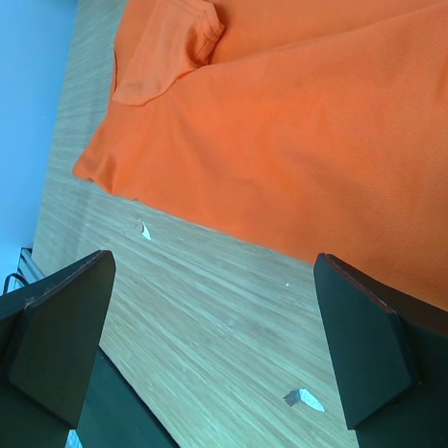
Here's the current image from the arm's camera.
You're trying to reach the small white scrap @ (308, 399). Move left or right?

For the small white scrap @ (308, 399), it's right.

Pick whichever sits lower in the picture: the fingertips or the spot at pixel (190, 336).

In the picture, the spot at pixel (190, 336) appears lower than the fingertips.

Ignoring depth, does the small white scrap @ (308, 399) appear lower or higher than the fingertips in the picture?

The small white scrap @ (308, 399) is lower in the picture.

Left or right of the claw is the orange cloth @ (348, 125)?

My answer: right.

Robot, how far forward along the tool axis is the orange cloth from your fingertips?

Approx. 0.081 m.

